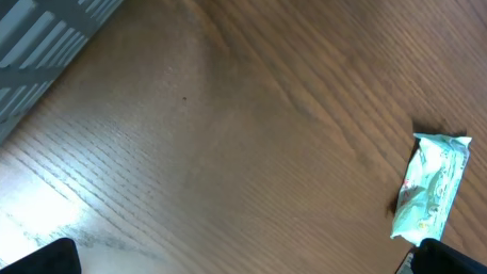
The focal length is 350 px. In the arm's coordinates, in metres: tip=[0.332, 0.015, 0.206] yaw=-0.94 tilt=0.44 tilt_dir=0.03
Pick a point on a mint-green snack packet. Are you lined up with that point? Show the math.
Mint-green snack packet: at (438, 162)
Where the gripper would land: (179, 152)
Offset right in the picture ≈ 0.244 m
Offset up in the picture ≈ -0.012 m
Picture right, in the arm's axes = (cos(yaw), sin(yaw)) = (cos(-0.94), sin(-0.94)) = (0.590, -0.808)
Picture up, in the arm's axes = (-sin(yaw), cos(yaw)) = (0.808, 0.590)
Move = offset right * picture right + offset up * picture up = 0.244 * (0.590, -0.808) + (-0.012) * (0.808, 0.590) = (0.134, -0.204) m
Target = tip + move = (0.332, 0.015) + (0.134, -0.204) = (0.466, -0.189) m
Distance to move = sqrt(0.134^2 + (-0.204)^2) = 0.244 m
Lined up (within 0.02 m)? 0.244 >= 0.02, so no
